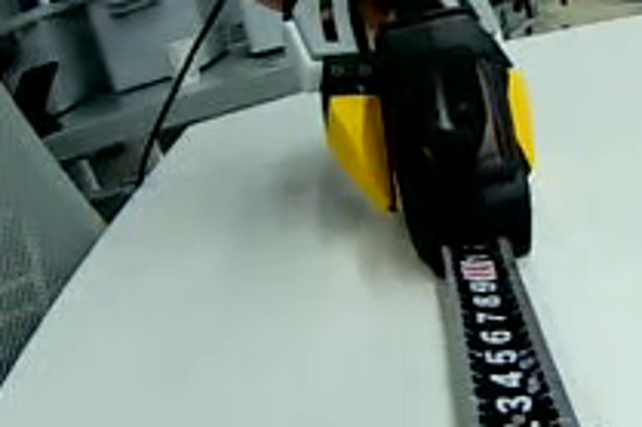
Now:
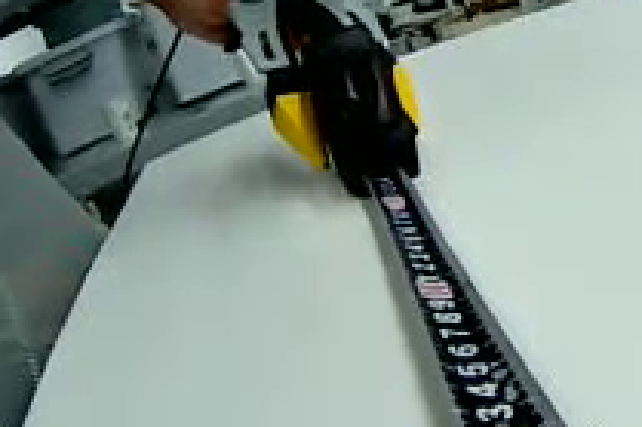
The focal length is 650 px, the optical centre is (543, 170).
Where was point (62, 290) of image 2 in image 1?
[34, 302]
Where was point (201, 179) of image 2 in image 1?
[236, 168]
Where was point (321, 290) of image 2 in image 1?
out of view
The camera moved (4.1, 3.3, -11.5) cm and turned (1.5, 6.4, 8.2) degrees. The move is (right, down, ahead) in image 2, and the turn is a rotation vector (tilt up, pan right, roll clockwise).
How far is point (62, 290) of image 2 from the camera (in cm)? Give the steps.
In image 1: (34, 302)
Lens distortion: too large to triangulate
Depth ≈ 33.3 cm
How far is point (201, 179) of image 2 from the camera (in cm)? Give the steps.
In image 1: (236, 168)
Lens distortion: too large to triangulate
Depth ≈ 48.5 cm
